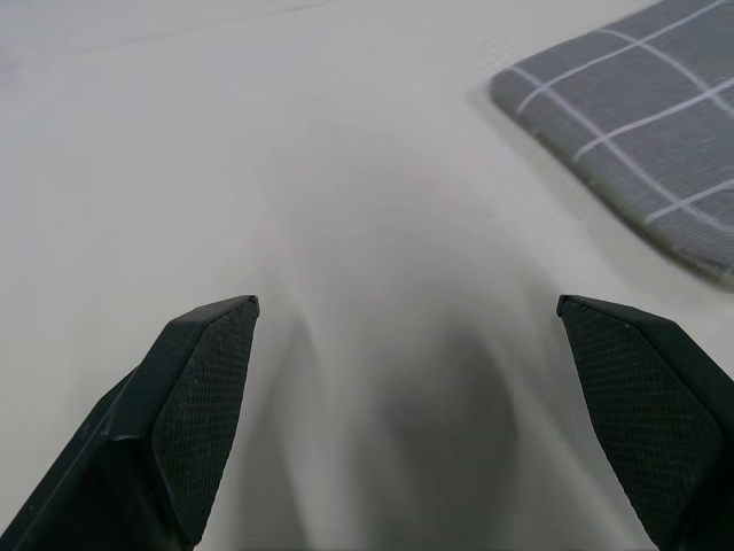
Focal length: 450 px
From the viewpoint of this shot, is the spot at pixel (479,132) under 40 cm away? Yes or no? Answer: yes
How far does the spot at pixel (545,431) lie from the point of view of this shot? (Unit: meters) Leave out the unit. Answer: 0.100
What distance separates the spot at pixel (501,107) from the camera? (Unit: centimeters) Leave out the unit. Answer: 17.5
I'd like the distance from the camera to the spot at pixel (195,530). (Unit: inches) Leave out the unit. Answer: 2.7
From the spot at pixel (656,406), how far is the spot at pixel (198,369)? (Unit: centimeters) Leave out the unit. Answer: 6.9
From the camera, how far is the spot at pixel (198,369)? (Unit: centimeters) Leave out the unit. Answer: 7.0
